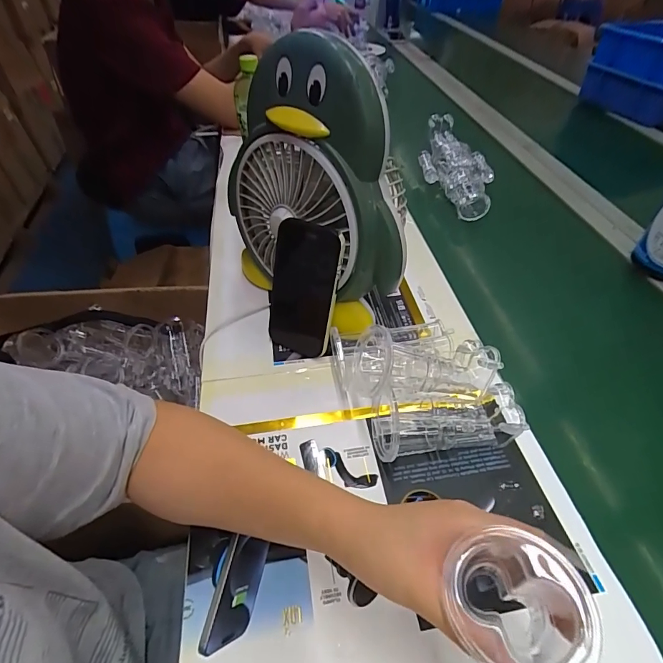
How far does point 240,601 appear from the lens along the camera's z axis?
0.31m

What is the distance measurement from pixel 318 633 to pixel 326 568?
43mm

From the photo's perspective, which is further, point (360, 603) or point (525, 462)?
point (525, 462)

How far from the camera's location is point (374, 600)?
31.2 cm

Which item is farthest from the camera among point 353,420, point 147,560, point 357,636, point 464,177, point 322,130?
point 464,177

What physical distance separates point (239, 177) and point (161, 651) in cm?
50.4

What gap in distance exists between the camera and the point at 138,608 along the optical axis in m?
0.41

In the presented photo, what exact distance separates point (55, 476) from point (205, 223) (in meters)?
0.98

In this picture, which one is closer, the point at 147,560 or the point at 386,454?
the point at 386,454

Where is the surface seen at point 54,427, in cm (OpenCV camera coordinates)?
(-18.1, 6.2, 26.4)

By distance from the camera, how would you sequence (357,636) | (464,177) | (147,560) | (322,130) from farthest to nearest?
(464,177) → (147,560) → (322,130) → (357,636)

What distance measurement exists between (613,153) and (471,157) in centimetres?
81.8

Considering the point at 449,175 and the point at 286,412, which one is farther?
the point at 449,175

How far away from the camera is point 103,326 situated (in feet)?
2.45

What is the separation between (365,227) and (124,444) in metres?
0.30

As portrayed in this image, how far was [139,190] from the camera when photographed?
1171mm

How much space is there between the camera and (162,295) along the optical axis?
78.9 cm

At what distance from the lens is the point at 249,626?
30.1cm

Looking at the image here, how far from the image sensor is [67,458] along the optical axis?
276 millimetres

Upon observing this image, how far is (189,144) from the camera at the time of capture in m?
1.22

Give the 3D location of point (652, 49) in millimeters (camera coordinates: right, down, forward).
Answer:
(708, -623, 892)

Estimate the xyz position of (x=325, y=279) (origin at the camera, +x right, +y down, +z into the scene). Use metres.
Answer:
(-0.007, -0.063, 0.494)

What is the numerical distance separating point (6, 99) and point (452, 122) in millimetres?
2329
